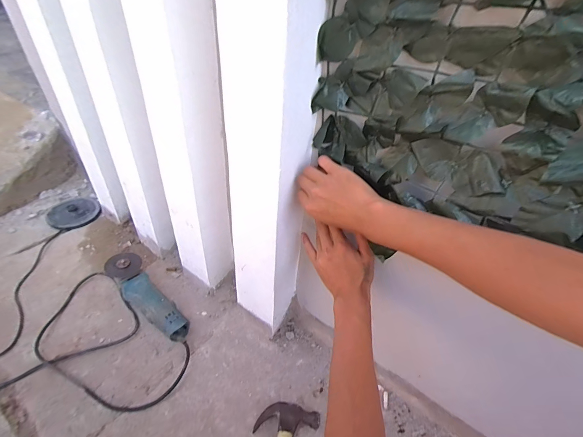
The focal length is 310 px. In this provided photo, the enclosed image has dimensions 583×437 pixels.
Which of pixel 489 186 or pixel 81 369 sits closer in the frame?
pixel 489 186

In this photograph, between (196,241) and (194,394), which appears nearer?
(194,394)

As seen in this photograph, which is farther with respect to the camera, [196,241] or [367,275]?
[196,241]

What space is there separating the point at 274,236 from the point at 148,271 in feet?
1.574

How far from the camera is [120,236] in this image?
94.7 cm

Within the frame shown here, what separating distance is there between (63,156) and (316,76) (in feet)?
3.920

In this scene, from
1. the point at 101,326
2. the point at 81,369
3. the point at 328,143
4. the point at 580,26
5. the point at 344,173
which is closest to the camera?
the point at 580,26

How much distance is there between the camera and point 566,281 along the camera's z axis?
0.682ft

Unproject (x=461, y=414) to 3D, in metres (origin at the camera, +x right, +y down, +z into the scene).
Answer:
(0.304, 0.349, 0.550)

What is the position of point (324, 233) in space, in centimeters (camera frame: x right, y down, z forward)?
(5.3, 2.4, 49.4)

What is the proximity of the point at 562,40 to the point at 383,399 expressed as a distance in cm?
64.5

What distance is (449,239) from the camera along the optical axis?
290 mm

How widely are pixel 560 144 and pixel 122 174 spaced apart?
84.5 cm

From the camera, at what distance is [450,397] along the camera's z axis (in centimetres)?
55.6

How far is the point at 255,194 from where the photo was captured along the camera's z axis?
0.475 m

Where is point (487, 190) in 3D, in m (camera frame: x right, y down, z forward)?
(0.194, -0.028, 0.305)

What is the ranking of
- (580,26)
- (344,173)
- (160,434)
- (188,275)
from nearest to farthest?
(580,26) < (344,173) < (160,434) < (188,275)

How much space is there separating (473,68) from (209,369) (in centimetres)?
67.5

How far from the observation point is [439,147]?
13.62 inches

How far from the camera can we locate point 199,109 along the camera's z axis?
1.734 ft

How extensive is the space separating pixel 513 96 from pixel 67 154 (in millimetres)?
1421

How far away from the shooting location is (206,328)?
71.6 centimetres

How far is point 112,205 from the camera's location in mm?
937
